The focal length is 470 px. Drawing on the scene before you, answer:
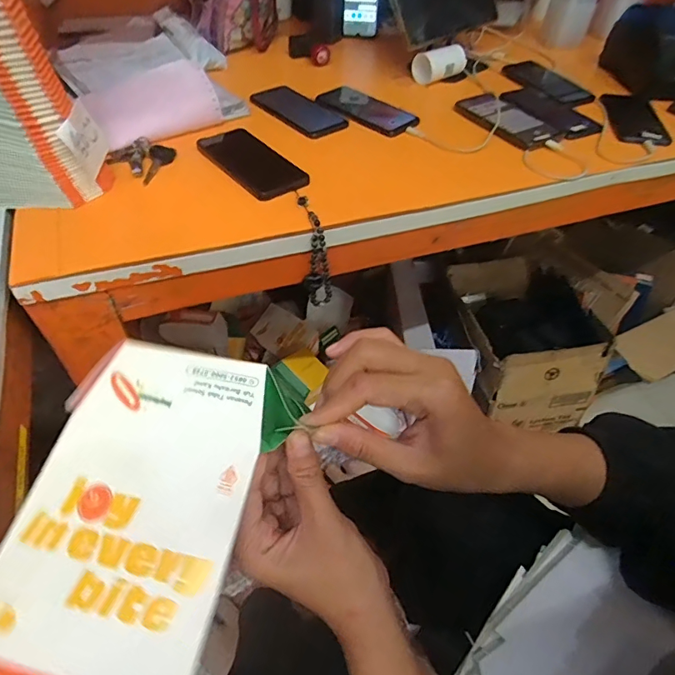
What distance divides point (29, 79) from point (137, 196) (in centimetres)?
15.4

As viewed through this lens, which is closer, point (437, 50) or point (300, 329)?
point (437, 50)

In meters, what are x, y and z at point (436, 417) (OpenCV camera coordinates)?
(0.051, 0.041, 0.242)

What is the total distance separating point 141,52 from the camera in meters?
0.836

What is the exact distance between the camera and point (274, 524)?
0.256 meters

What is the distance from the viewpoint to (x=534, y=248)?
1.212 meters

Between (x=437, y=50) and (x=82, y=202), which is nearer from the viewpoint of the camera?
(x=82, y=202)

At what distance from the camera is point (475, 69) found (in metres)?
0.892

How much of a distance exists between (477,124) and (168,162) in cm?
47.9

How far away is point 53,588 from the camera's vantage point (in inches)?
8.22

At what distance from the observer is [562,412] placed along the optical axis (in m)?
1.101

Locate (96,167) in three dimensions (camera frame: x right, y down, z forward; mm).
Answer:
(-278, -197, 540)

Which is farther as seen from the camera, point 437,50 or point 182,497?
point 437,50

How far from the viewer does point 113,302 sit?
512 mm

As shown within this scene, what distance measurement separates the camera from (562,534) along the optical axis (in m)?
0.360

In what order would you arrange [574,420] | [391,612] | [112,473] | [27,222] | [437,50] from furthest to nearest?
1. [574,420]
2. [437,50]
3. [27,222]
4. [391,612]
5. [112,473]

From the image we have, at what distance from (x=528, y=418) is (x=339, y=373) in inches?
38.11

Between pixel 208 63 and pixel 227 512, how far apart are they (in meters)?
0.854

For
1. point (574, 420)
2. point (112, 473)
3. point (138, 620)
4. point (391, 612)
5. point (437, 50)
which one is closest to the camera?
point (138, 620)

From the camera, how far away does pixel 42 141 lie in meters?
0.483

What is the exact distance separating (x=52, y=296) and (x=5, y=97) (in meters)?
0.189

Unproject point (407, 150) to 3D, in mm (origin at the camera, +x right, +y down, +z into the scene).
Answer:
(103, -272, 682)

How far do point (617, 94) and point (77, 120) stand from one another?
86.9 cm
